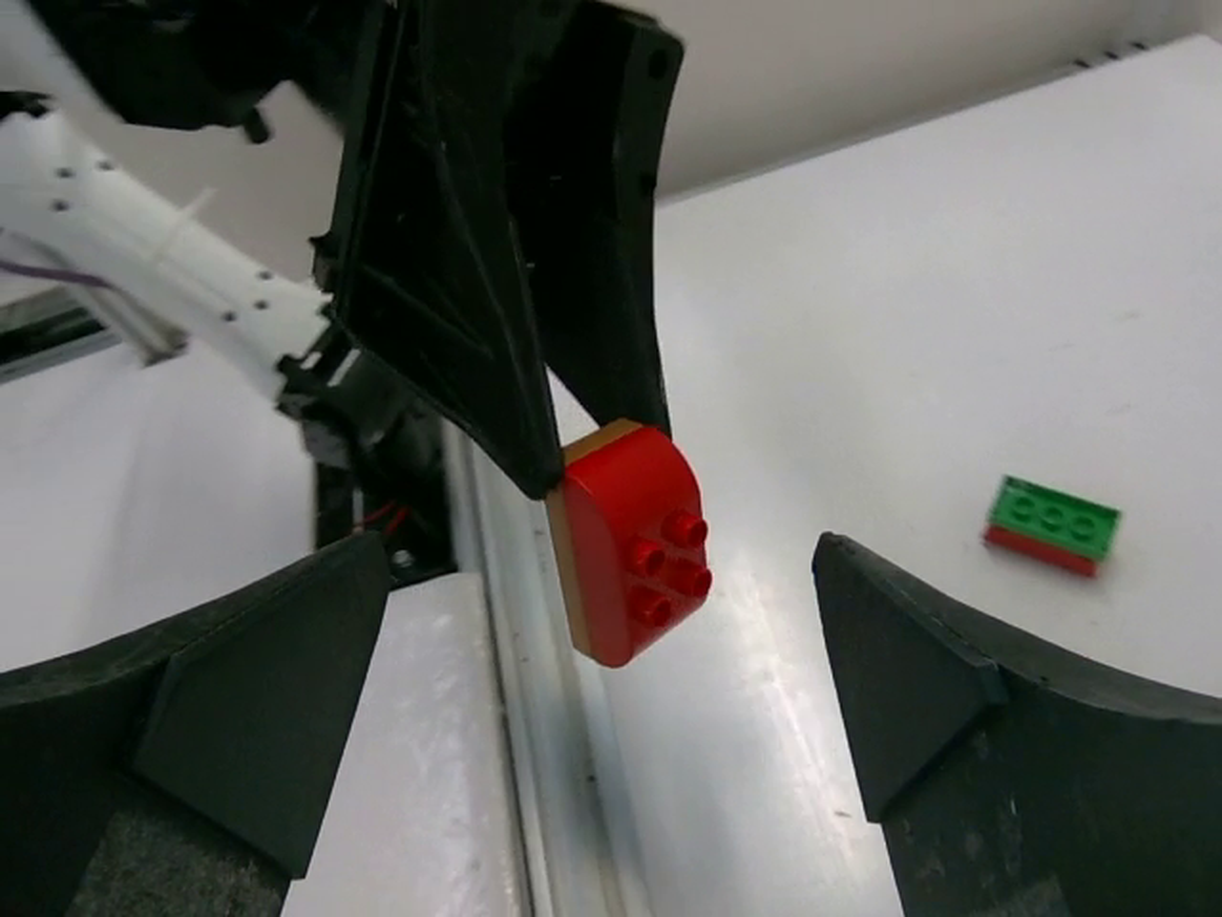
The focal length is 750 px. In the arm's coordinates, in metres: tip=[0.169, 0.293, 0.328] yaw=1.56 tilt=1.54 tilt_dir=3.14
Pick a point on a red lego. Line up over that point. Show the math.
Red lego: pixel (631, 530)
Spot straight below the gripper: (738, 852)
Gap right in the image ≈ 0.000 m
Gap up in the image ≈ 0.024 m
Image right, in the arm's axes = (cos(yaw), sin(yaw)) = (cos(1.56), sin(1.56)) = (0.011, 1.000)
Image up, in the arm's axes = (-sin(yaw), cos(yaw)) = (-1.000, 0.011)
Move = gap right * image right + gap up * image up = 0.000 * (0.011, 1.000) + 0.024 * (-1.000, 0.011) = (-0.024, 0.000) m
Target = tip + move = (0.169, 0.293) + (-0.024, 0.000) = (0.145, 0.293) m
Distance to move = sqrt((-0.024)^2 + 0.000^2) = 0.024 m
Lined up before moving (within 0.02 m)? 0.024 >= 0.02, so no
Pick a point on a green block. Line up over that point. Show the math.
Green block: pixel (1079, 526)
Spot straight below the gripper: (738, 852)
Gap right in the image ≈ 0.210 m
Gap up in the image ≈ 0.156 m
Image right, in the arm's axes = (cos(yaw), sin(yaw)) = (cos(1.56), sin(1.56)) = (0.011, 1.000)
Image up, in the arm's axes = (-sin(yaw), cos(yaw)) = (-1.000, 0.011)
Move = gap right * image right + gap up * image up = 0.210 * (0.011, 1.000) + 0.156 * (-1.000, 0.011) = (-0.154, 0.212) m
Target = tip + move = (0.169, 0.293) + (-0.154, 0.212) = (0.015, 0.505) m
Distance to move = sqrt((-0.154)^2 + 0.212^2) = 0.262 m
Lined up before moving (within 0.02 m)? 0.262 >= 0.02, so no
